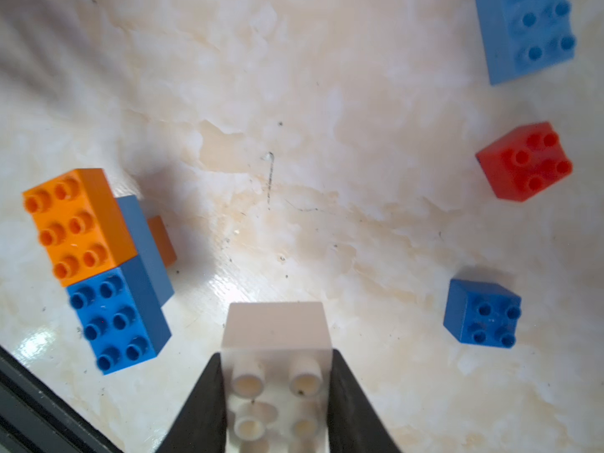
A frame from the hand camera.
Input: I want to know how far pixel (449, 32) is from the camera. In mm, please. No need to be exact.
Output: 173mm
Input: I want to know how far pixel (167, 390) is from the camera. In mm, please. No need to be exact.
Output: 205mm
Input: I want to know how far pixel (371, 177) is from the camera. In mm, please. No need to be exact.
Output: 185mm
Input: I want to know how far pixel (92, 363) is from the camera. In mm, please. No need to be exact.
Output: 201mm
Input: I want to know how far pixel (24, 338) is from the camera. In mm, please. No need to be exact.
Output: 196mm
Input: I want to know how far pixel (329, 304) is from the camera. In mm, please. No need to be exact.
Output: 198mm
